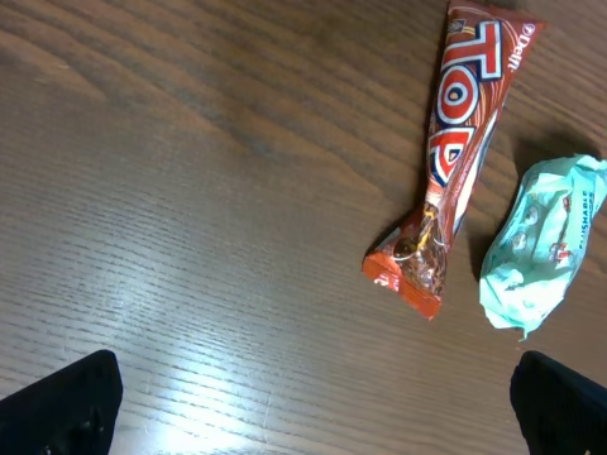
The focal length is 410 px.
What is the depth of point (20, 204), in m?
0.216
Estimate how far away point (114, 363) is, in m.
0.095
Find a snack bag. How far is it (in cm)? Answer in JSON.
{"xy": [491, 33], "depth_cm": 21.4}
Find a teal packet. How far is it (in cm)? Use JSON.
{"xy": [533, 260], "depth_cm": 24.2}
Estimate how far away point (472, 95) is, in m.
0.215
